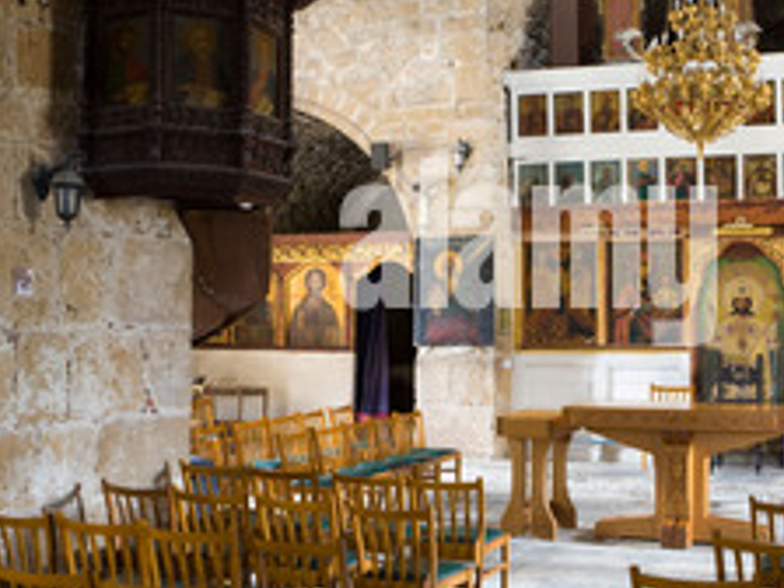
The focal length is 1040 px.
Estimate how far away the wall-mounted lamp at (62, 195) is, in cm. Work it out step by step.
Edge pixels: (70, 158), (70, 226)
True size ≈ 35.3 cm
Size in the image = 226 - 158 = 68 px
Depth = focal length · true size / size in the image = 1040 · 35.3 / 68 = 539.9 cm
